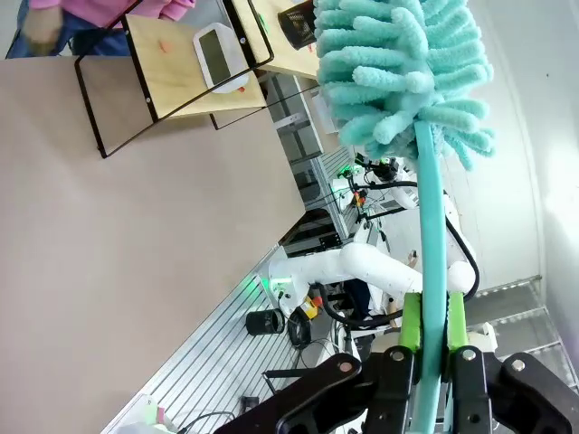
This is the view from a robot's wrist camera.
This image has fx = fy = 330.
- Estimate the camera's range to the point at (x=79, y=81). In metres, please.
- Roughly 0.439 m
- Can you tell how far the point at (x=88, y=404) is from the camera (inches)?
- Roughly 14.2 in
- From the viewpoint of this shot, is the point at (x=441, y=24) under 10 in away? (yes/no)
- Yes
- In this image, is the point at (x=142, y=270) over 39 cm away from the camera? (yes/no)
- Yes
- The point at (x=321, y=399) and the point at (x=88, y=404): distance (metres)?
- Roughly 0.460 m
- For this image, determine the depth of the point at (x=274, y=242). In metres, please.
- Roughly 1.035 m
